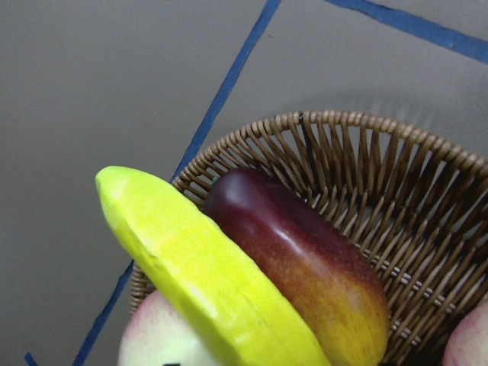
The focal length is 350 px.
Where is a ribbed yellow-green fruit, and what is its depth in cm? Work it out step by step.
Position in the image: (248, 324)
Edge pixels: (172, 304), (238, 247)
Span in pixels = √((238 - 172)² + (304 - 247)²) = 87 px
Real span ≈ 3.5 cm
Depth = focal length × real span / span in pixels = 350 × 3.5 / 87 = 14.1 cm
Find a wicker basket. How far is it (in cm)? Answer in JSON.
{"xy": [404, 191], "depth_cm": 17.9}
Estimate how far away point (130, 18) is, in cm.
29.6
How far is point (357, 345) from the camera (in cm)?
15.2
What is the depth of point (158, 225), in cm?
14.9
